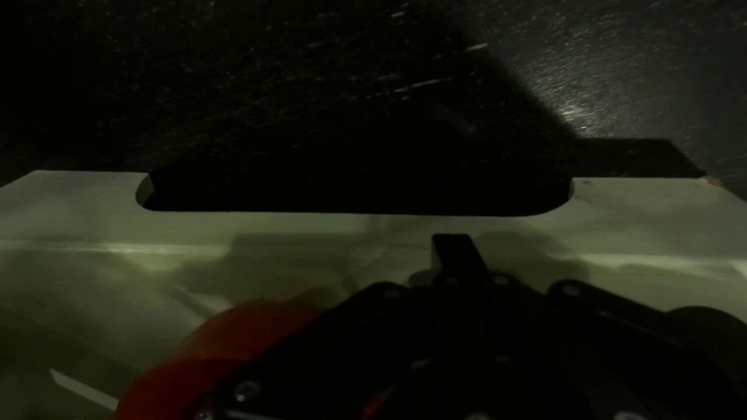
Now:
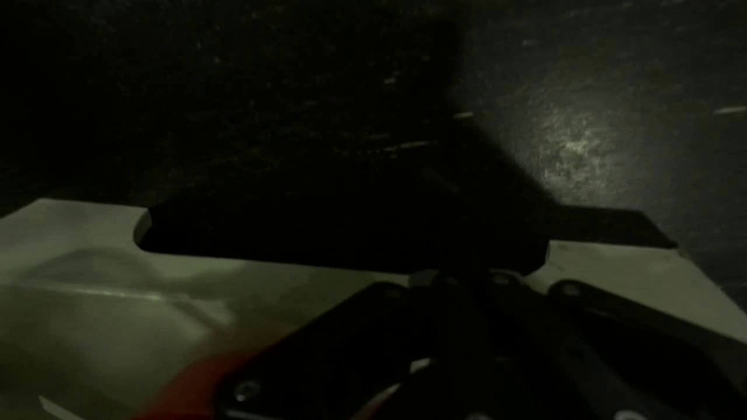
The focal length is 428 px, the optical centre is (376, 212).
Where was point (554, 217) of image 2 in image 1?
[576, 153]
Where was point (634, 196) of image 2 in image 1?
[659, 124]
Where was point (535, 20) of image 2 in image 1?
out of view
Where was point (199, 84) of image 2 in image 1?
[194, 33]
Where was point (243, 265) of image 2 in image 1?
[253, 219]
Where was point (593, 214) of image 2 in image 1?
[617, 147]
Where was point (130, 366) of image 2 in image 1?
[146, 331]
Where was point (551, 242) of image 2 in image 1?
[574, 179]
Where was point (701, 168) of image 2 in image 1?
[730, 88]
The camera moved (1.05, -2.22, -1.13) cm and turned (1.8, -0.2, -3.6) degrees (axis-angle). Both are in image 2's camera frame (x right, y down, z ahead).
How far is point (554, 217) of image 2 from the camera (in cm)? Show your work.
Same point in image 1: (576, 153)
Lens distortion: small
Without the rotation = (576, 153) rotated by (-1.8, 0.2, 3.6) degrees = (580, 179)
Shift in y = 179 - 217 = -38 px
Pixels from centre = 179 - 212 = -33 px
Depth = (focal length · move down - pixels from centre · move ahead) / shift = (428 · (-2.22) - (-33) · (-1.13)) / (-38) = (-950.16 - 37.29) / (-38) = -987.45 / (-38) = 26.0 cm
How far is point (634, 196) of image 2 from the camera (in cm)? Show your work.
Same point in image 1: (659, 124)
Lens distortion: small
Without the rotation = (659, 124) rotated by (-1.8, 0.2, 3.6) degrees = (664, 156)
Shift in y = 156 - 196 = -40 px
Pixels from centre = 156 - 212 = -56 px
Depth = (focal length · move down - pixels from centre · move ahead) / shift = (428 · (-2.22) - (-56) · (-1.13)) / (-40) = (-950.16 - 63.28) / (-40) = -1013.44 / (-40) = 25.3 cm
